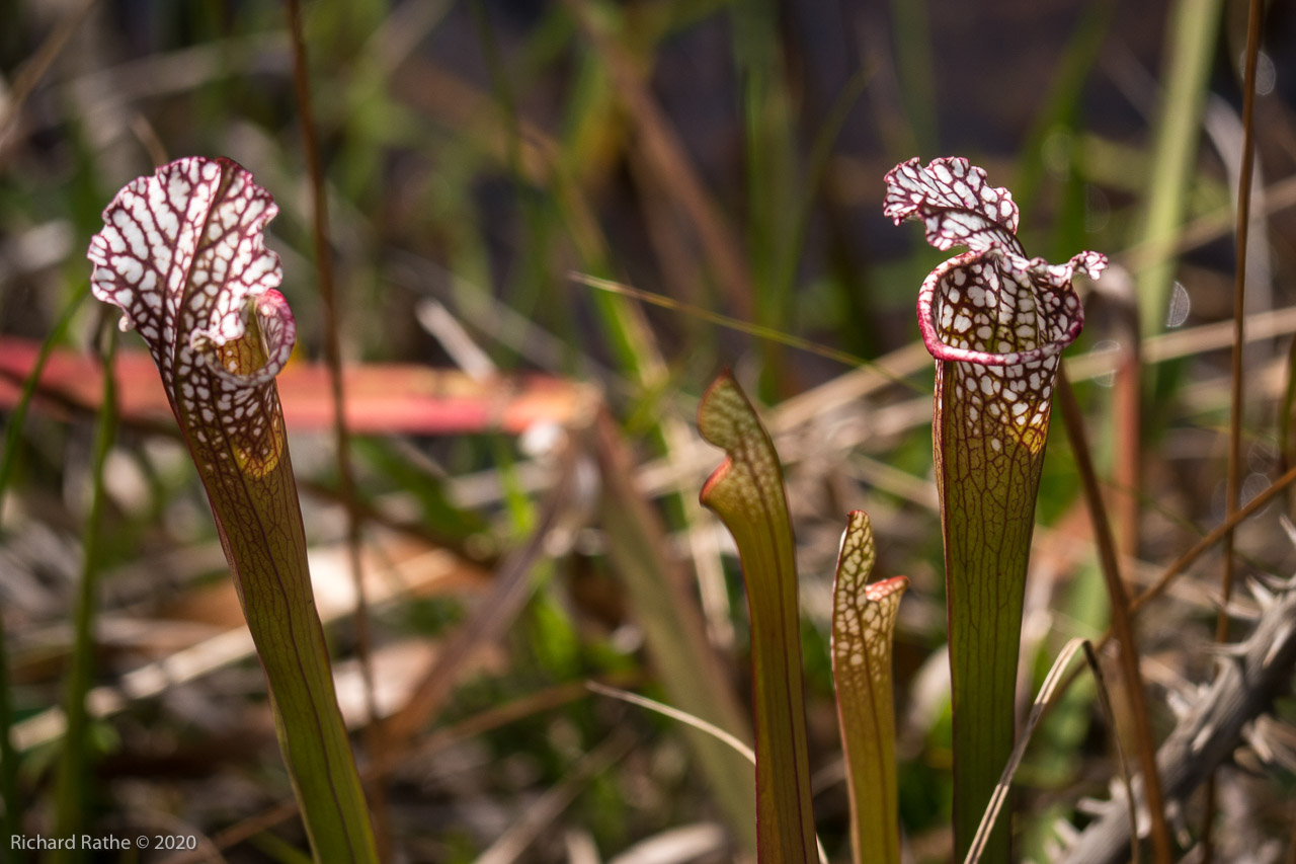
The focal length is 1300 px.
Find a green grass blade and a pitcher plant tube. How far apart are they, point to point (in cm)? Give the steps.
Green grass blade: at (83, 633), depth ≈ 58.8 cm
Pitcher plant tube: at (986, 443), depth ≈ 42.1 cm
Difference across the image ≈ 37.6 cm
Depth difference = 58.8 - 42.1 = 16.7 cm
Distance = √(difference across the image² + depth difference²) = √(37.6² + 16.7²) = 41.1 cm
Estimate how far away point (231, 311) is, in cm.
40.6
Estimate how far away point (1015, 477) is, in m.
0.421
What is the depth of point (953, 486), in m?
0.420
